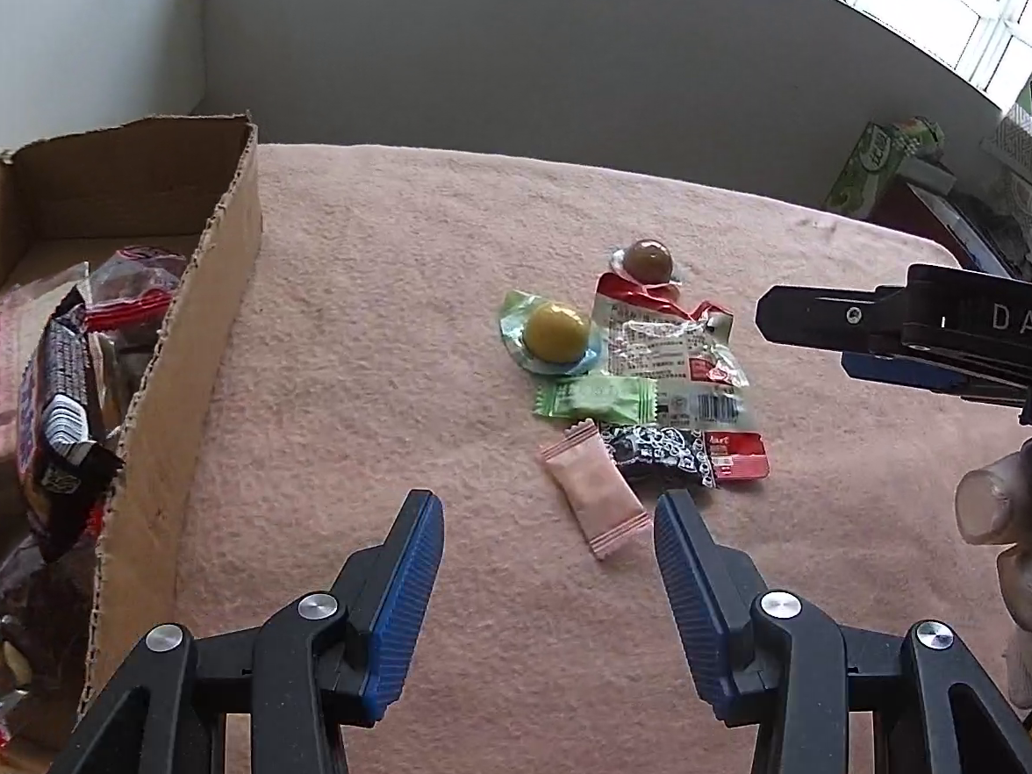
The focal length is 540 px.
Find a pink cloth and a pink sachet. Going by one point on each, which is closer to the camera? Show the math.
Pink cloth: at (402, 272), depth: about 24.3 cm
Pink sachet: at (595, 500), depth: about 18.1 cm
Depths: 18.1 < 24.3
Answer: pink sachet
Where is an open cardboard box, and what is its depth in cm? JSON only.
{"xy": [209, 307], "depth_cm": 15.7}
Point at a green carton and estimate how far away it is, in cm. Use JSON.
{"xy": [880, 167], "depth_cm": 80.2}
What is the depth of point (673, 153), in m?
0.82
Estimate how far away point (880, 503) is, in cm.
21.5
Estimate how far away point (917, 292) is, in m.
0.11
